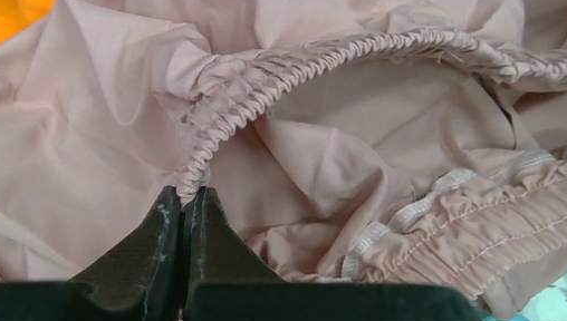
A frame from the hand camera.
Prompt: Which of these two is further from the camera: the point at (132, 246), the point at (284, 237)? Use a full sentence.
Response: Of the point at (132, 246) and the point at (284, 237), the camera is farther from the point at (284, 237).

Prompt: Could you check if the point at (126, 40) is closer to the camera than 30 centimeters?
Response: yes

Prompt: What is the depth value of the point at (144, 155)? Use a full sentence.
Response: The photo places the point at (144, 155) at a depth of 18.7 centimeters.

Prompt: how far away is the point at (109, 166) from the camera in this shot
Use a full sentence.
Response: The distance from the camera to the point at (109, 166) comes out to 19.1 centimeters.

